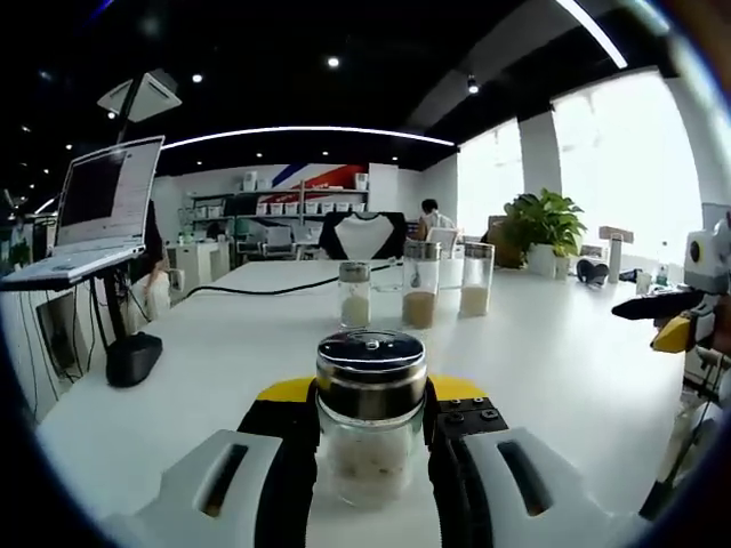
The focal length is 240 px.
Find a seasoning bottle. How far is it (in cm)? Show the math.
Pixel: (423, 256)
Edges: (403, 283), (438, 286)
Apparent span = √((438 − 403)² + (286 − 283)²) = 35 px
Real span ≈ 5.1 cm
Depth = focal length × real span ÷ apparent span = 240 × 5.1 ÷ 35 = 35.0 cm
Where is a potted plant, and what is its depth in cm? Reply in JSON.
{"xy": [541, 225], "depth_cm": 76.2}
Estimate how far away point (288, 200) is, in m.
4.737
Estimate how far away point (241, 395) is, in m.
0.163
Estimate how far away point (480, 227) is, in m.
3.603
